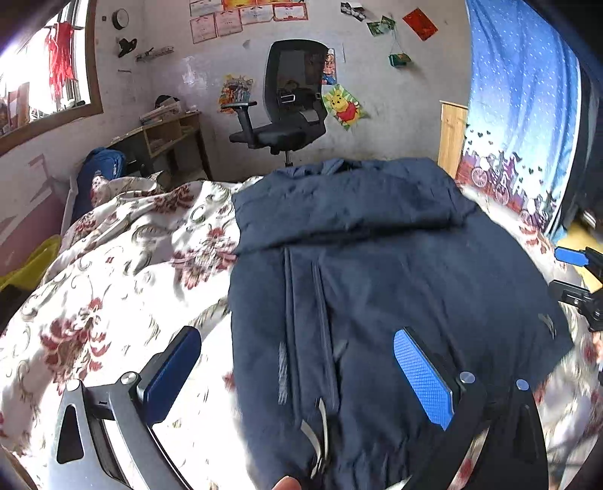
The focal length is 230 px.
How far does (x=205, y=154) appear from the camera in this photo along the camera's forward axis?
179.4 centimetres

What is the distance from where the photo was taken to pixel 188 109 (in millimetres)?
1502

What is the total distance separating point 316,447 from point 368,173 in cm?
42.4

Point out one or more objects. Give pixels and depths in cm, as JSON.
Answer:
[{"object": "bed", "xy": [113, 287], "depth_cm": 31.4}, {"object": "dark jacket", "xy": [396, 264], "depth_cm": 30.3}]

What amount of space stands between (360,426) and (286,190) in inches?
15.10

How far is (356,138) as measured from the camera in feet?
6.26

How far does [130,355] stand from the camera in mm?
239

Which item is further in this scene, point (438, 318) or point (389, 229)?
point (389, 229)

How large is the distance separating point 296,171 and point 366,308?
418 millimetres

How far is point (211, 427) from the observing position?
0.526 ft

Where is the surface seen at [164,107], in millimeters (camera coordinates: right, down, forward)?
(-971, -1132, 1196)

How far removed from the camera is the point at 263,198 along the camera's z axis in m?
0.41

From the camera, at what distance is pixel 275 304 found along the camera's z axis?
9.60 inches

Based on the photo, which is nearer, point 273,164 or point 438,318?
point 438,318

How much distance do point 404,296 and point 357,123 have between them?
209.0 cm

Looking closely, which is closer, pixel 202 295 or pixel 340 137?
pixel 202 295

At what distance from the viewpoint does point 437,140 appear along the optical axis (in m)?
1.94

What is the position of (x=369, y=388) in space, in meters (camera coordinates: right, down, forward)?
(0.059, 0.104, 0.166)
